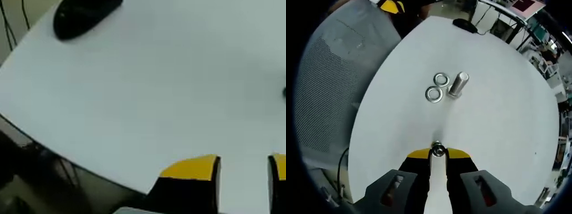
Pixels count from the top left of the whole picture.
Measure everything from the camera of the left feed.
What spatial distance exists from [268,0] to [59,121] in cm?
41.5

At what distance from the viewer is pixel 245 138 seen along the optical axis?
0.242m

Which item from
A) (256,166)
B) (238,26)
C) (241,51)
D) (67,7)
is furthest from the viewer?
(238,26)

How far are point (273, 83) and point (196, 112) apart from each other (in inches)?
4.71

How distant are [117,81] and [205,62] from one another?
4.50 inches

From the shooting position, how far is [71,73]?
0.271 meters

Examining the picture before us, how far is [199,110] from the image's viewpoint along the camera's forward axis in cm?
25.7

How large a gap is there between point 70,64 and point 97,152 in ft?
0.357

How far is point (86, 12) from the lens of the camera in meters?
0.284

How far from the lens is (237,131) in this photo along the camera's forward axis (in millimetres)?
246

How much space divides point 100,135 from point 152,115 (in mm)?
61

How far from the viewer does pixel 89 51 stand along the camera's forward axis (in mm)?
286

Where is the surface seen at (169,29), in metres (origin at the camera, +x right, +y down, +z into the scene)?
(0.034, -0.106, 0.311)

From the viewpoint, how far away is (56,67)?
0.895 ft

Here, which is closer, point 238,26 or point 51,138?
point 51,138

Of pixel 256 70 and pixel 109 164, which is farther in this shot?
pixel 256 70

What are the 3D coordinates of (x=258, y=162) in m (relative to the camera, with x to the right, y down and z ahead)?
(0.119, 0.065, 0.229)

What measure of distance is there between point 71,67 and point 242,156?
218 millimetres

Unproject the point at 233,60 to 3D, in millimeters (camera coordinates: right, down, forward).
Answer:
(120, -62, 291)

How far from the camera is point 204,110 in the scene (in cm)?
25.7

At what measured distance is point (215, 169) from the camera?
0.094 meters

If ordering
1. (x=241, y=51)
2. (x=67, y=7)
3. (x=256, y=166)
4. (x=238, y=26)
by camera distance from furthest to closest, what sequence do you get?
(x=238, y=26) > (x=241, y=51) > (x=67, y=7) > (x=256, y=166)

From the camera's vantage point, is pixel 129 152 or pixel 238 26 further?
pixel 238 26
